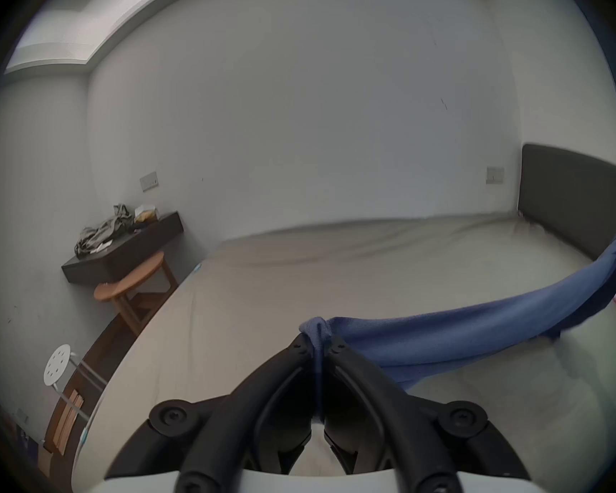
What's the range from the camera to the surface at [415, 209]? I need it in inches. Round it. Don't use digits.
Forty inches.
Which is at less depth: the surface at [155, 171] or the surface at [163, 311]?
The surface at [163, 311].
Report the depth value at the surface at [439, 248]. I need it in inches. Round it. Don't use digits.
Twenty-seven inches.
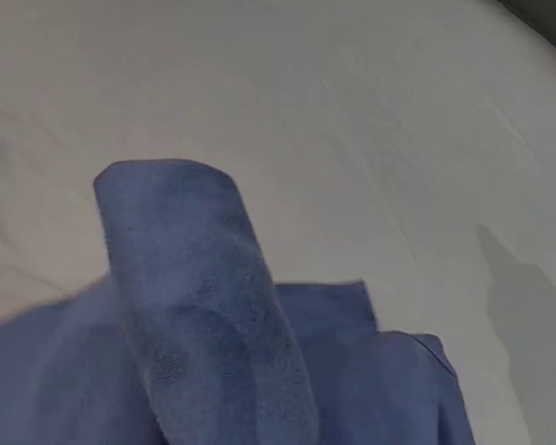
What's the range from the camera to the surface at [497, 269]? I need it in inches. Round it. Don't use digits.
Ten inches.
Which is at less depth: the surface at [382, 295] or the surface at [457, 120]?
The surface at [382, 295].
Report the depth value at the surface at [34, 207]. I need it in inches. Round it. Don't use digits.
Eight inches.
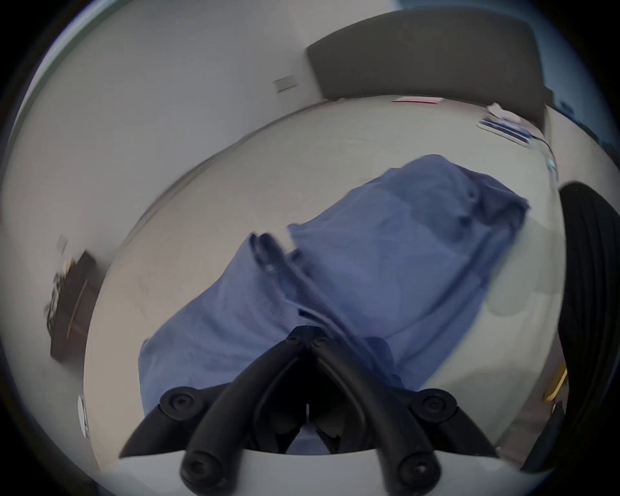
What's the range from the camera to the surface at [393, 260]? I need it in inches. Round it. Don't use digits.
Five inches.
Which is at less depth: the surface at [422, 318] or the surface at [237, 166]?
The surface at [422, 318].
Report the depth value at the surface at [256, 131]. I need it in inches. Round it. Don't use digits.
Forty inches.
